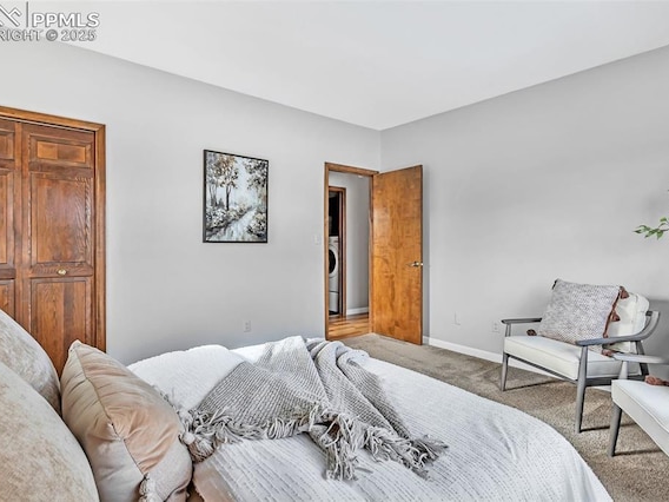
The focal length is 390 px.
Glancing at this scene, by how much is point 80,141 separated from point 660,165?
451 cm

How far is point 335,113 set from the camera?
4.50m

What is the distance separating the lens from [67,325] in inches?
118

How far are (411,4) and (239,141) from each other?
2.12 m

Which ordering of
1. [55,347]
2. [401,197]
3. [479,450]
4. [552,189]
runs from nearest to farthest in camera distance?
1. [479,450]
2. [55,347]
3. [552,189]
4. [401,197]

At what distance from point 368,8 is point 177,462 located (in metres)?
2.62

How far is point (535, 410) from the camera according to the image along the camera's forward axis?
2778 millimetres

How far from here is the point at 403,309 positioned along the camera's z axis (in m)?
4.78

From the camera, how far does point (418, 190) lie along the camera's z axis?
458 centimetres

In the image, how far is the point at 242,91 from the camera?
3.86 meters

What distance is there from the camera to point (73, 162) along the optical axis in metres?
3.04

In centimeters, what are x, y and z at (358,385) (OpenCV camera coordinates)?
(10, 55, 159)

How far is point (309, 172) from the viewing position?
4.49 m

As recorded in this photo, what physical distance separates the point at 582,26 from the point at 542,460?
285 centimetres

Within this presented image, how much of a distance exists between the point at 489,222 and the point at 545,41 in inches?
66.9

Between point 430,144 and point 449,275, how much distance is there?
155 cm

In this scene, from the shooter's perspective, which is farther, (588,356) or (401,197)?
(401,197)

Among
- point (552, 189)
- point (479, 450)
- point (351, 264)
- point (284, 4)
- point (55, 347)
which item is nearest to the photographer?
point (479, 450)

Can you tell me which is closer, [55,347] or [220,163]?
[55,347]

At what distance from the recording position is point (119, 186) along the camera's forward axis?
3.19 metres

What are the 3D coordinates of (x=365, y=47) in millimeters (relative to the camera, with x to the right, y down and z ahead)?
(236, -1542, 2949)

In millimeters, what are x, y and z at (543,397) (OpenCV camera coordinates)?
(1610, 1130, 3018)
